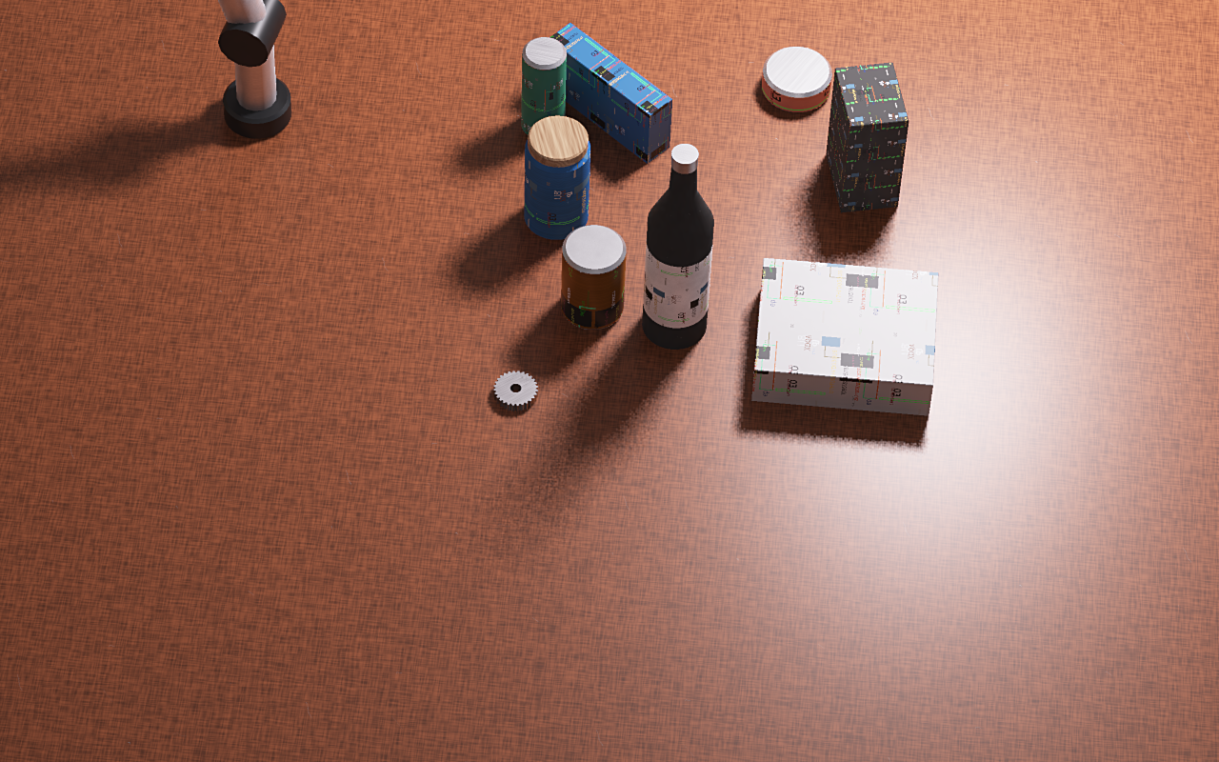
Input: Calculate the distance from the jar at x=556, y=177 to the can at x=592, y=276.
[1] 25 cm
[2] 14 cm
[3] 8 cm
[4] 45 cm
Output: 2
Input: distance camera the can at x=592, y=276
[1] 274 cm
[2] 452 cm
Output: 2
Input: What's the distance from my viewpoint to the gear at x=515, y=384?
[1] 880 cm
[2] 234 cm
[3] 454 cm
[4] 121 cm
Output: 3
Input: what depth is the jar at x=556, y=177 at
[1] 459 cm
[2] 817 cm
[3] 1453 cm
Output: 1
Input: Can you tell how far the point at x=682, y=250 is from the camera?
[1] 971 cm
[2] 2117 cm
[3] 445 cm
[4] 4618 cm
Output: 3
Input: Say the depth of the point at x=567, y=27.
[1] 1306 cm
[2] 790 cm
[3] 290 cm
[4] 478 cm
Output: 4
